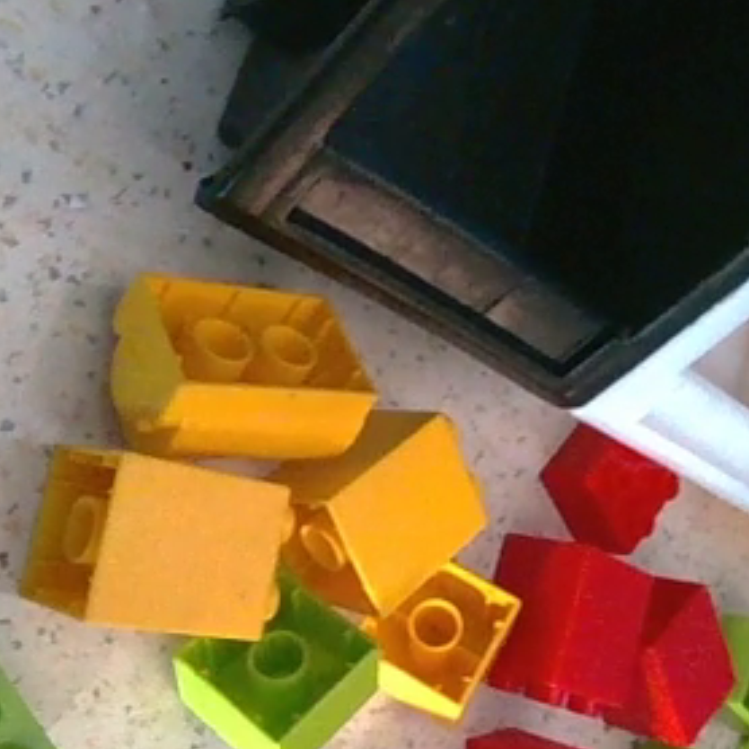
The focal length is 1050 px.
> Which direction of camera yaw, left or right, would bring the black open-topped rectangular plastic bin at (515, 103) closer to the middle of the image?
right
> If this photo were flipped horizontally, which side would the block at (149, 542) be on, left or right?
right
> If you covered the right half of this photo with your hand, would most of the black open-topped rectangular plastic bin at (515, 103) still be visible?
no
